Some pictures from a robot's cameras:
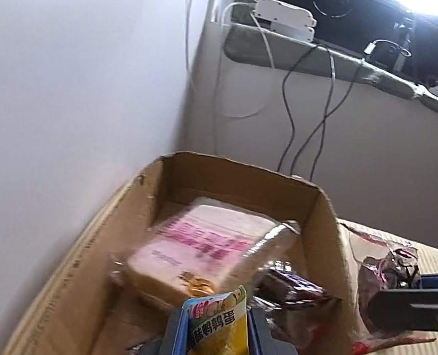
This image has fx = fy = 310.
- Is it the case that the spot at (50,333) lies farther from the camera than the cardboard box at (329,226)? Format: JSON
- {"estimate": false}
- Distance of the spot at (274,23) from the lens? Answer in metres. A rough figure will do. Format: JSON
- {"estimate_m": 0.64}
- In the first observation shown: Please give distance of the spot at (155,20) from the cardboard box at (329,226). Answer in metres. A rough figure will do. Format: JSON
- {"estimate_m": 0.31}
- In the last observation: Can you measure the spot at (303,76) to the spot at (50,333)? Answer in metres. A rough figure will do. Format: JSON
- {"estimate_m": 0.61}
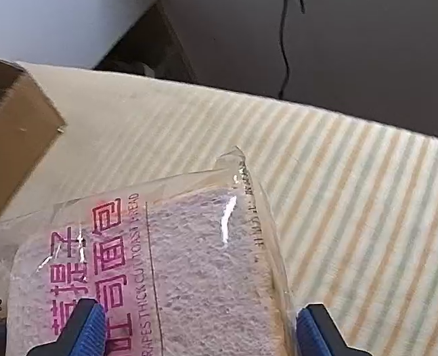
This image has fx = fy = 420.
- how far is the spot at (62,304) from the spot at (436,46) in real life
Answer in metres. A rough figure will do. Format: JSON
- {"estimate_m": 0.54}
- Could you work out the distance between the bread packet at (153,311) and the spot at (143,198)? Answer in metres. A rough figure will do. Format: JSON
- {"estimate_m": 0.04}
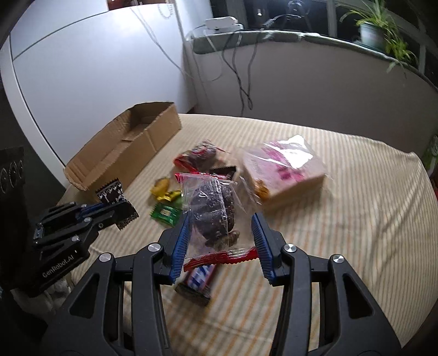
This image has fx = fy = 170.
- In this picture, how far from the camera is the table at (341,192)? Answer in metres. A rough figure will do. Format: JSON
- {"estimate_m": 0.19}
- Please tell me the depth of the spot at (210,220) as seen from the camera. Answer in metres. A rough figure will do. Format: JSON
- {"estimate_m": 0.10}
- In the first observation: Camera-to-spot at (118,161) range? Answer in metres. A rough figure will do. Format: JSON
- {"estimate_m": 0.36}
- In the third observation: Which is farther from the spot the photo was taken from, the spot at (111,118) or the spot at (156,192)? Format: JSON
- {"estimate": "spot at (111,118)"}
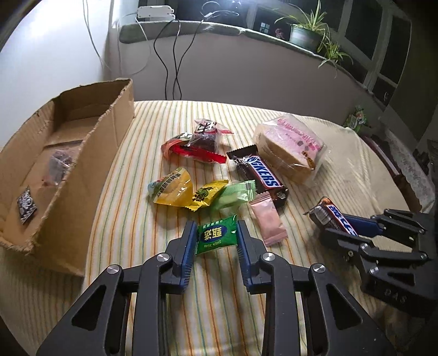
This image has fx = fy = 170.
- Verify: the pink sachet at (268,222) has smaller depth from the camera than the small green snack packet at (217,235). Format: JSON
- {"estimate": false}
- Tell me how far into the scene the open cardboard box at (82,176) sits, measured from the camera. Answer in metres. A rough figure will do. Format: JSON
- {"estimate_m": 0.10}
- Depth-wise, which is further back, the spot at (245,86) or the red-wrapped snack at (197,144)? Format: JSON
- {"estimate": "spot at (245,86)"}
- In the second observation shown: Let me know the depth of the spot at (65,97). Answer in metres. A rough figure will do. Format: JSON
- {"estimate_m": 0.35}
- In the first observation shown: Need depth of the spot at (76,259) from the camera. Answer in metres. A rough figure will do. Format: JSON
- {"estimate_m": 0.17}
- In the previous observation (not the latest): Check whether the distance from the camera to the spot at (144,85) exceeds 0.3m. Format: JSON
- {"estimate": true}
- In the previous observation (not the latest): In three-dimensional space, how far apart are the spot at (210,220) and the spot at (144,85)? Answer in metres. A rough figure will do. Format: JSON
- {"estimate_m": 0.56}
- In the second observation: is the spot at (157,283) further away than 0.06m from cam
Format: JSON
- {"estimate": true}
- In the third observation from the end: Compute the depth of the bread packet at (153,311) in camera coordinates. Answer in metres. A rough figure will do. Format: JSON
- {"estimate_m": 0.11}
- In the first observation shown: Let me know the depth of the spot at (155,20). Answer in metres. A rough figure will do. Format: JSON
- {"estimate_m": 0.35}
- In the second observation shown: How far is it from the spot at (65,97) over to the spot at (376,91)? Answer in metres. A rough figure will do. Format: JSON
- {"estimate_m": 0.46}
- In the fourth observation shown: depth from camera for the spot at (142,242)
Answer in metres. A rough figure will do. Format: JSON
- {"estimate_m": 0.12}
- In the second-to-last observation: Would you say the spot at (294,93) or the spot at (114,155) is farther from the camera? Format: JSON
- {"estimate": "spot at (294,93)"}
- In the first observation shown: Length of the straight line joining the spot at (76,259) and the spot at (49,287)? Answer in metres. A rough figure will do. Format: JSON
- {"estimate_m": 0.08}
